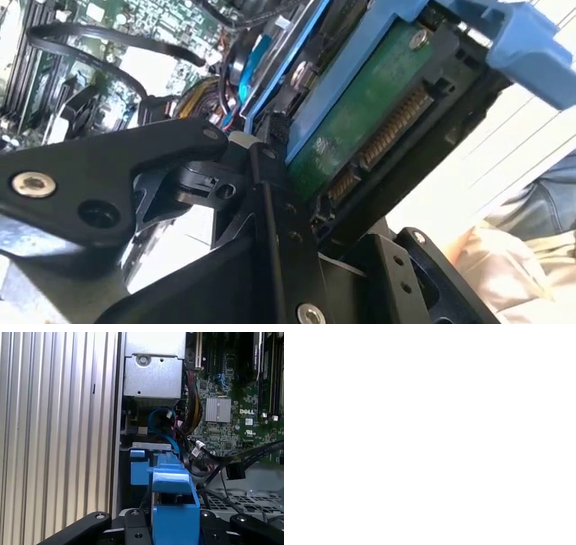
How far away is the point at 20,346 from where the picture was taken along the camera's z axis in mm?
394

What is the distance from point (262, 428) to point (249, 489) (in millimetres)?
117

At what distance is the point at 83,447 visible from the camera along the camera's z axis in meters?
0.394

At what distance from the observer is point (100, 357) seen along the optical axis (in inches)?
15.40

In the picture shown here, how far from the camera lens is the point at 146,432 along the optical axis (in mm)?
287

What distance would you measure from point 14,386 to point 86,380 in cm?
13.6

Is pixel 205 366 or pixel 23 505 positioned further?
pixel 23 505

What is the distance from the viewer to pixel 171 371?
0.221 m

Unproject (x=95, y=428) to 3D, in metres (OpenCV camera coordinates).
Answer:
(-0.087, -0.019, 0.393)

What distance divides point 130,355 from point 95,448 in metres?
0.218

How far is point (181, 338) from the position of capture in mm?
219

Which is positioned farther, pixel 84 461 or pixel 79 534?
pixel 84 461

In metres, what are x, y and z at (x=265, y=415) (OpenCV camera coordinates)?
(0.209, -0.039, 0.340)

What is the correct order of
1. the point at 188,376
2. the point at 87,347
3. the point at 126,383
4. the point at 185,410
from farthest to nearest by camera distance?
the point at 87,347 → the point at 185,410 → the point at 188,376 → the point at 126,383

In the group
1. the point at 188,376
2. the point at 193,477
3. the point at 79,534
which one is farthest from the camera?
the point at 193,477

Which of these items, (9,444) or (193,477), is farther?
(9,444)

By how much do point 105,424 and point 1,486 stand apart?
228 millimetres

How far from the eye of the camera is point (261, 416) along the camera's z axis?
0.356 meters

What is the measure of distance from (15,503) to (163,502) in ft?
1.288

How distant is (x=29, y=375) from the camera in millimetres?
395

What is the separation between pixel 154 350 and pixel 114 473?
139mm

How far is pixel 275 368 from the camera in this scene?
1.115 feet

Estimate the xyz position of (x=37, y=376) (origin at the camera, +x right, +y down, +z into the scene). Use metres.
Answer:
(-0.196, -0.117, 0.392)
